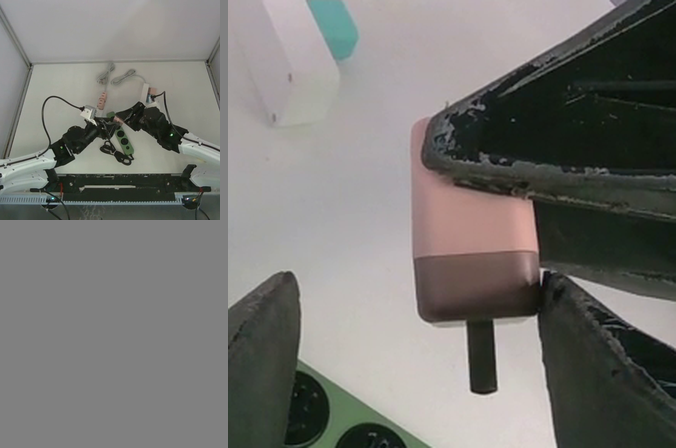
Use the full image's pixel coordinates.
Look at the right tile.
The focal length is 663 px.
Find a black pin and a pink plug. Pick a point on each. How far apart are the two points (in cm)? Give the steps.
Black pin: at (482, 360), depth: about 14.5 cm
Pink plug: at (473, 242), depth: about 13.8 cm
Offset across the image: about 2.6 cm
Depth offset = 14.5 - 13.8 = 0.7 cm
Straight-line distance = sqrt(offset across the image^2 + depth offset^2) = sqrt(2.6^2 + 0.7^2) = 2.7 cm
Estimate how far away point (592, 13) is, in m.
0.667
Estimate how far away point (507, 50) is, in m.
0.568
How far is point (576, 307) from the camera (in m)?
0.117
